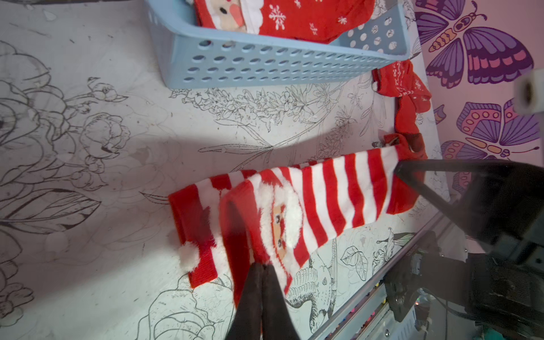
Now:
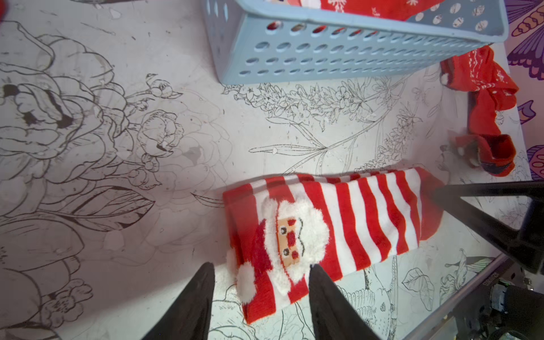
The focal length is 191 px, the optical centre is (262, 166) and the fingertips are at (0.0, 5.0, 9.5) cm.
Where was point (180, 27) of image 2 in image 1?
[123, 32]
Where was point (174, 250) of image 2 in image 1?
[122, 247]
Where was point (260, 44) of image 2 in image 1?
[197, 57]
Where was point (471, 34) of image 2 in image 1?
[377, 54]
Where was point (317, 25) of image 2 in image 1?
[244, 44]
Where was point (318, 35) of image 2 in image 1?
[248, 51]
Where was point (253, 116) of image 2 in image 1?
[201, 118]
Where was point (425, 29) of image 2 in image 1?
[339, 49]
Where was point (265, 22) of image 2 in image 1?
[197, 40]
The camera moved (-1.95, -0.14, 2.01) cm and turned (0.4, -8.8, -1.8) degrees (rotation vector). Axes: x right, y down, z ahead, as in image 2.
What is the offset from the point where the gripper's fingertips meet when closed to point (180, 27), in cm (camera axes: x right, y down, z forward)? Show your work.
In image 1: (123, 32)
Lens distortion: small
With the camera's turn undone = (123, 32) rotated by (-0.4, 8.8, 1.8) degrees = (168, 42)
Disparity in y = 42 - 27 = 15 px
Pixels from centre = 42 - 166 = -124 px
Depth = (focal length * move down - pixels from centre * move ahead) / disparity = (191 * (-0.14) - (-124) * 2.01) / 15 = (-26.74 - (-249.24)) / 15 = 222.5 / 15 = 14.8 cm
Right of the camera ~ -6.4 cm
Down from the camera ~ -10.1 cm
Offset = (right, down, depth) - fingertips = (-6.4, -10.1, 14.8) - (0.0, 5.0, 9.5) = (-6.4, -15.1, 5.3) cm
Between the fingers? no
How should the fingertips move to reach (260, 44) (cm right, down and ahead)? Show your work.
In image 1: (197, 57)
Lens distortion: small
With the camera's turn undone = (197, 57) rotated by (-0.4, 8.8, 1.8) degrees = (232, 61)
Disparity in x = 232 - 260 = -28 px
Pixels from centre = 232 - 262 = -30 px
Depth = (focal length * move right - pixels from centre * move ahead) / disparity = (191 * (-1.95) - (-30) * 2.01) / (-28) = (-372.45 - (-60.3)) / (-28) = -312.15 / (-28) = 11.1 cm
Right of the camera ~ -0.1 cm
Down from the camera ~ -6.7 cm
Offset = (right, down, depth) - fingertips = (-0.1, -6.7, 11.1) - (0.0, 5.0, 9.5) = (-0.1, -11.7, 1.6) cm
Between the fingers? no
